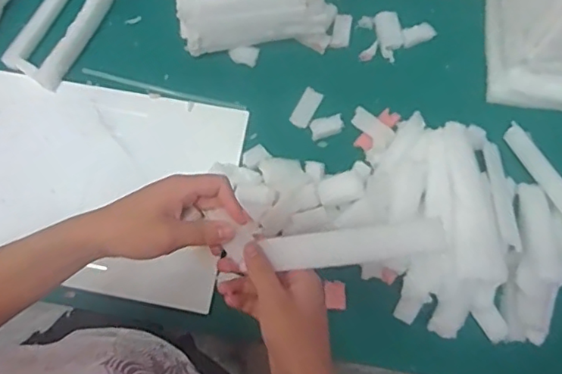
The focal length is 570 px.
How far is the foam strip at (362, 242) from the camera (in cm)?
47.2
